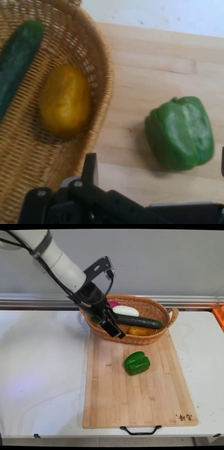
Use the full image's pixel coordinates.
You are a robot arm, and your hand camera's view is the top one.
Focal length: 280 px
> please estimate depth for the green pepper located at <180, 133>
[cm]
32.0 centimetres.
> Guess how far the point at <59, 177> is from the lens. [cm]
34.0 centimetres, roughly.
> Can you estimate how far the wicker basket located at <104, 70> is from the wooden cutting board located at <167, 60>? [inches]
Roughly 5.2 inches.
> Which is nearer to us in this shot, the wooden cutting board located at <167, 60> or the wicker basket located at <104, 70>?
The wicker basket is the nearer one.
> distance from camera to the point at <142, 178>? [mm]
About 356 millimetres from the camera.
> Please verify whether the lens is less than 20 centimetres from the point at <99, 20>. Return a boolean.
false
